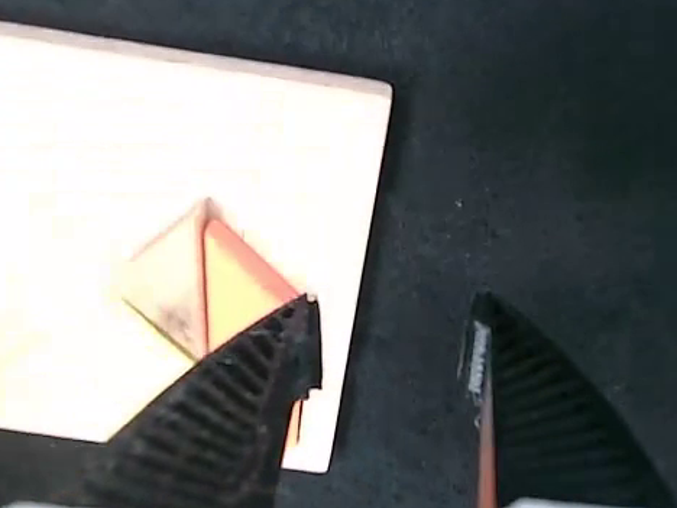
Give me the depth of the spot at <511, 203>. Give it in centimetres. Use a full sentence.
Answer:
In camera coordinates, the spot at <511, 203> has a depth of 15.8cm.
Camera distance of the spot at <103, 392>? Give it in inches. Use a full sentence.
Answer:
From the lens, the spot at <103, 392> is about 7.6in away.
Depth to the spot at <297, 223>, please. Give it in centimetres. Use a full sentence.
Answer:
The camera is separated from the spot at <297, 223> by 16.1cm.
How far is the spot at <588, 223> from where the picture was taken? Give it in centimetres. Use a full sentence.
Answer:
Measured from the camera, the spot at <588, 223> is 15.9cm away.
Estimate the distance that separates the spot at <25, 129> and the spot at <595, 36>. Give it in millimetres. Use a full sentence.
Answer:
In the real scene, the spot at <25, 129> and the spot at <595, 36> are separated by 130mm, point to point.
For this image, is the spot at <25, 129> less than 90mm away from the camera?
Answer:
No.
